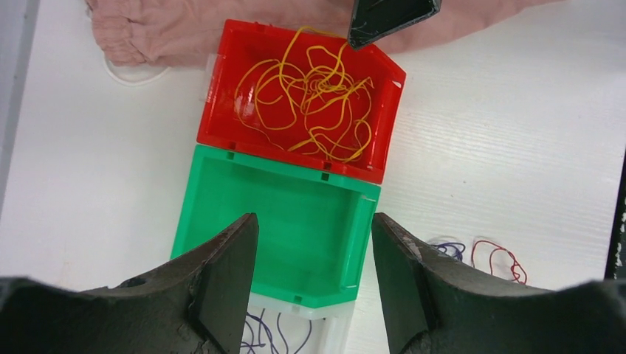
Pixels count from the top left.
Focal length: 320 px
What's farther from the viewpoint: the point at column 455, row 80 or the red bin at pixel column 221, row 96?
Looks like the point at column 455, row 80.
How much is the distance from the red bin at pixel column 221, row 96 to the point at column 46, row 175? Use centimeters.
Estimated: 26.6 centimeters.
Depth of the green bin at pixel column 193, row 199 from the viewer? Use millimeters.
Maybe 293 millimeters.
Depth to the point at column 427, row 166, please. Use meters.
About 0.355 meters from the camera.
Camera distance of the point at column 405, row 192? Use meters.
Approximately 0.356 meters.
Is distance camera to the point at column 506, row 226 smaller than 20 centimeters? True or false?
False
